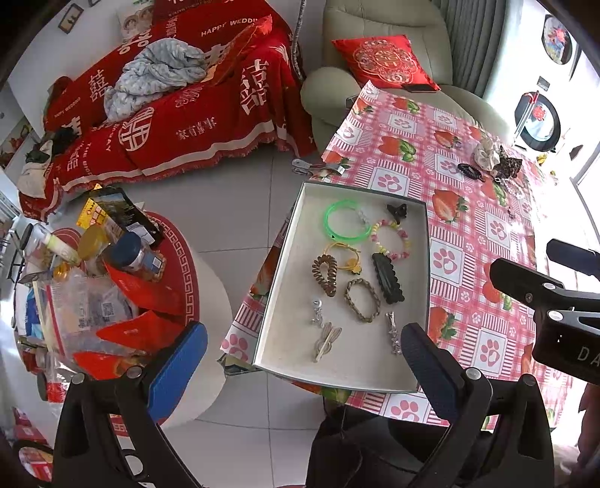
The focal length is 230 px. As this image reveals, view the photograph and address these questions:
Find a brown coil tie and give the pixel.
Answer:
(325, 273)

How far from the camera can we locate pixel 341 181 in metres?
0.416

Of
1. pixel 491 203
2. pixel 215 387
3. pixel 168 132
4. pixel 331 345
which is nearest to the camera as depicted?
pixel 331 345

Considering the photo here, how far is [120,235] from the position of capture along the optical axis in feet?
1.662

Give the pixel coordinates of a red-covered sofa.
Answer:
(187, 105)

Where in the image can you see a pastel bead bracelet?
(390, 240)

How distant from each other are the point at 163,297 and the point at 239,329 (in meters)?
0.305

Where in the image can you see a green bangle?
(345, 222)

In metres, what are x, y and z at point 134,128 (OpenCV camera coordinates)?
(-0.907, -0.694, 0.862)

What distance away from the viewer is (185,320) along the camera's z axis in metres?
0.520

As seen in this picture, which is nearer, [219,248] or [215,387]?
[215,387]

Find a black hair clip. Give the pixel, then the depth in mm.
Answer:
(388, 277), 318 mm

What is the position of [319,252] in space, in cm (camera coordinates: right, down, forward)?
(2.5, -0.6, 34.7)

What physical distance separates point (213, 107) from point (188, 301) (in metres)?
0.864

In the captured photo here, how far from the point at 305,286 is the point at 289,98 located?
34.68 inches

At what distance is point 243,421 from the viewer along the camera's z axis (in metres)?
0.701

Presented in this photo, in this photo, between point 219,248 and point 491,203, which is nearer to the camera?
point 491,203

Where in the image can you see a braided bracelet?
(362, 300)

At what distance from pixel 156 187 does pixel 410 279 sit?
57.17 inches

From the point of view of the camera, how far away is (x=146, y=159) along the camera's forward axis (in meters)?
1.001

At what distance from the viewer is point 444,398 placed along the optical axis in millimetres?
61

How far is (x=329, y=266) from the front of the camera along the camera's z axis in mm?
309

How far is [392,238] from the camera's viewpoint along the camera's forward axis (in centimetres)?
34.8
